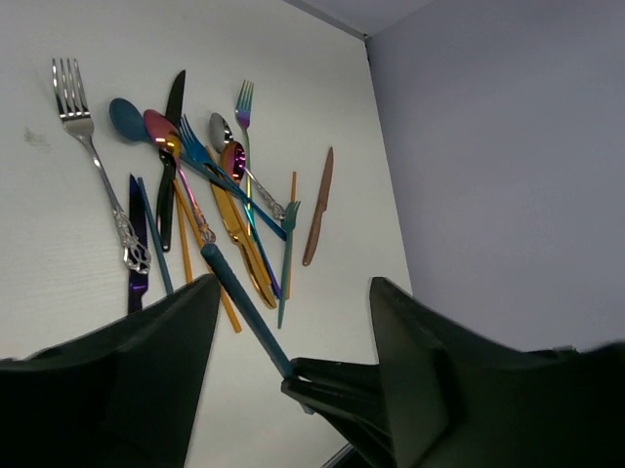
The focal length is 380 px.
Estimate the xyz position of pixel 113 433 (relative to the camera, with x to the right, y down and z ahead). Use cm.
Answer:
(-3.7, 3.6, 7.1)

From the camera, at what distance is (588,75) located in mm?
598

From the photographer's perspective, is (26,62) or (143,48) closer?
(26,62)

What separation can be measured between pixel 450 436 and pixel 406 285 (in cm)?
71.7

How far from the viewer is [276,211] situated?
518 millimetres

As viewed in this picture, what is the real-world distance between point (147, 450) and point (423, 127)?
79.6cm

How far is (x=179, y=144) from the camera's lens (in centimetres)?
41.0

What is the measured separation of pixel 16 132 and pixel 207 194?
0.605 feet

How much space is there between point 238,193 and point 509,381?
1.457ft

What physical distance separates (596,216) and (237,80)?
599 millimetres

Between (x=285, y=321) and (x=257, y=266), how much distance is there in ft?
0.280

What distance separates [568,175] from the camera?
0.631 meters

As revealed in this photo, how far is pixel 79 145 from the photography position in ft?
1.134

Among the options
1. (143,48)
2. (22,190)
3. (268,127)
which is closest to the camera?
(22,190)

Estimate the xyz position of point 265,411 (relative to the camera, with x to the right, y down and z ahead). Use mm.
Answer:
(-52, 208, 459)

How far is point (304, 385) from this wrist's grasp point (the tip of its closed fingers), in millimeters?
58

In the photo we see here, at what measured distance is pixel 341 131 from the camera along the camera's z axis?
668 millimetres

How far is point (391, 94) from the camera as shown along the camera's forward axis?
81.5 centimetres

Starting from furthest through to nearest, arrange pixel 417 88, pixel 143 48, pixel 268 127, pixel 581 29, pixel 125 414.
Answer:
pixel 417 88 → pixel 581 29 → pixel 268 127 → pixel 143 48 → pixel 125 414

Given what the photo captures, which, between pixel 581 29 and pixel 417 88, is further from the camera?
pixel 417 88

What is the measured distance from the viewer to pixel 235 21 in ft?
1.685

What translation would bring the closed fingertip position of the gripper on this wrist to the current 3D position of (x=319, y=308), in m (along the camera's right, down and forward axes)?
(0.022, 0.083, 0.410)

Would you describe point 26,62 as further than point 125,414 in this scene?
Yes

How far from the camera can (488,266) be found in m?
0.732

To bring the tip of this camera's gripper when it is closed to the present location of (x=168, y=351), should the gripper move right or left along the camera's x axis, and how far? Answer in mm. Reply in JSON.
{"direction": "left", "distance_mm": 30}

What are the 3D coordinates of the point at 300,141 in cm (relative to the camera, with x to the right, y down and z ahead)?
(-1.3, -15.0, 58.0)

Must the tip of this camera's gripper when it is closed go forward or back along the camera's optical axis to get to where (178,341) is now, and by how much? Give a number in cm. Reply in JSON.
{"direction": "back", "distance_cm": 4.5}
